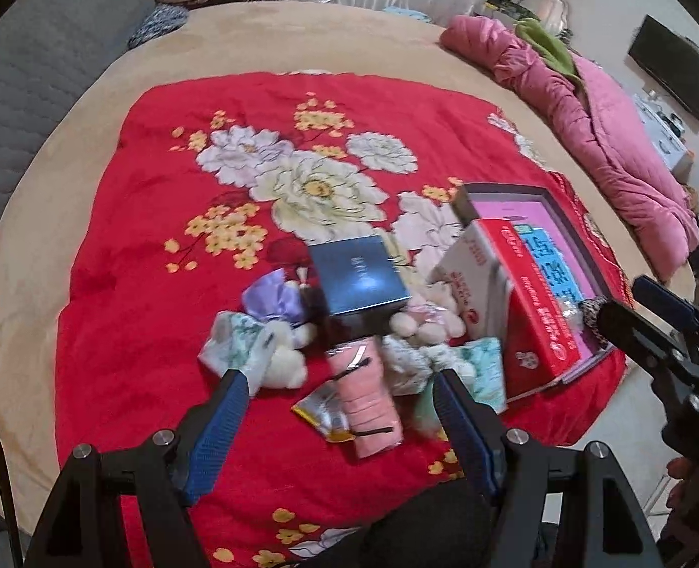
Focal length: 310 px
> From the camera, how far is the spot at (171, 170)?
362 mm.
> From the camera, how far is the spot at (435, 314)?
266 mm.
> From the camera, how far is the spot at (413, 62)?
752 mm.
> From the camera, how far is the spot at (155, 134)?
384 mm.
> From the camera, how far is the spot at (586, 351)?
340 mm.
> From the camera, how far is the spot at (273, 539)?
196 mm.
